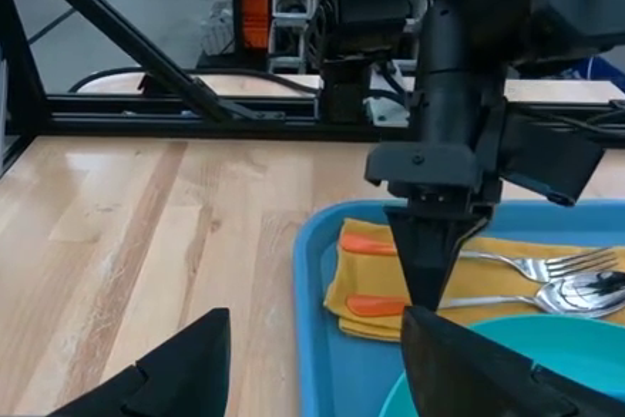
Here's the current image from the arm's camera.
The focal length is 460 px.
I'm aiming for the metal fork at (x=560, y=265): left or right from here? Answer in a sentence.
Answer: To bring the tool in line with the metal fork at (x=560, y=265), nudge it right.
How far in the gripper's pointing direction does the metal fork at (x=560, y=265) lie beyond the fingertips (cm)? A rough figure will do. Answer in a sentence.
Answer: Along where the gripper points, the separation between its tips and the metal fork at (x=560, y=265) is 25cm.
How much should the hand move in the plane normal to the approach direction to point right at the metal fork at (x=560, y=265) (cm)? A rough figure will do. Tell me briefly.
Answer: Move the gripper 22cm right and 9cm down.
